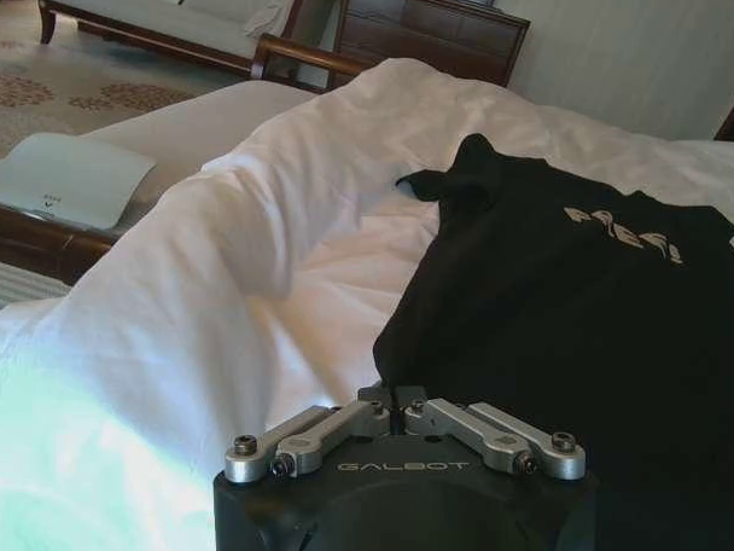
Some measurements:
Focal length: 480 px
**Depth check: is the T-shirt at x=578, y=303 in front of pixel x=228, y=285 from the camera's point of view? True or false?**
false

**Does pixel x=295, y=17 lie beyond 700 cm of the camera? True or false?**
false

